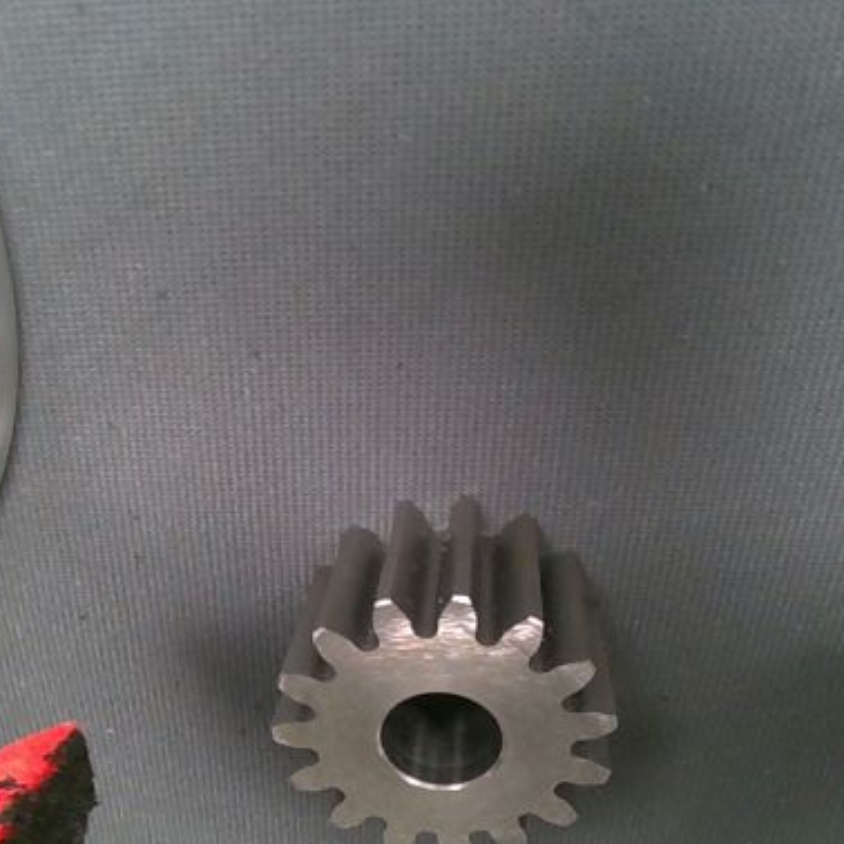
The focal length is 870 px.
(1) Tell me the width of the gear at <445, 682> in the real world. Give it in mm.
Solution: 42 millimeters
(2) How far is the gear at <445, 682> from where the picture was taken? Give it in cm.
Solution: 10.6 centimeters
